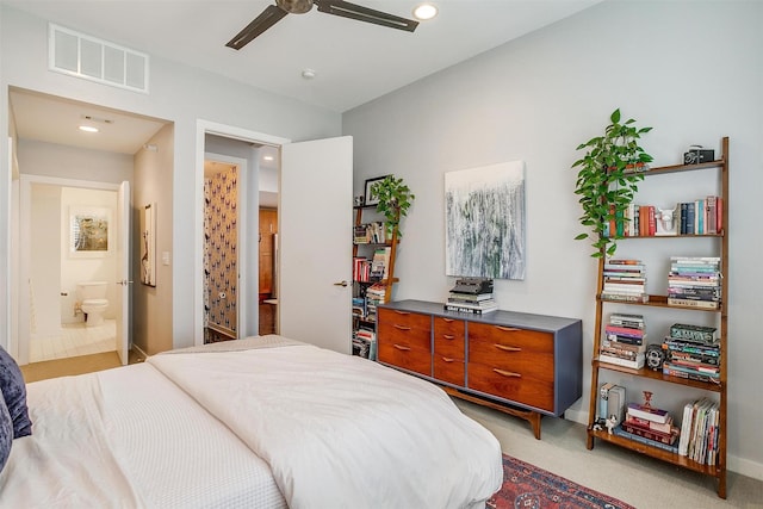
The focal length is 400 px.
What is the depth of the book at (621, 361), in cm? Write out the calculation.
Edges: (598, 360), (644, 361)
True size ≈ 25.7 cm
Size in the image = √((644 - 598)² + (361 - 360)²) = 46 px
Distance from the camera = focal length · true size / size in the image = 400 · 25.7 / 46 = 223.5 cm
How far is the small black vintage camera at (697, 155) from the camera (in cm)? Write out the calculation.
Edges: (683, 155), (714, 153)
True size ≈ 16.6 cm
Size in the image = √((714 - 683)² + (155 - 153)²) = 31 px
Distance from the camera = focal length · true size / size in the image = 400 · 16.6 / 31 = 214.2 cm
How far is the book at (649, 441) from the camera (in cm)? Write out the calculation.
Edges: (613, 429), (677, 449)
True size ≈ 36.7 cm
Size in the image = √((677 - 613)² + (449 - 429)²) = 67 px
Distance from the camera = focal length · true size / size in the image = 400 · 36.7 / 67 = 219.1 cm
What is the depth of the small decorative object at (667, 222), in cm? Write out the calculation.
Edges: (666, 208), (666, 236)
True size ≈ 15.2 cm
Size in the image = 236 - 208 = 28 px
Distance from the camera = focal length · true size / size in the image = 400 · 15.2 / 28 = 217.1 cm
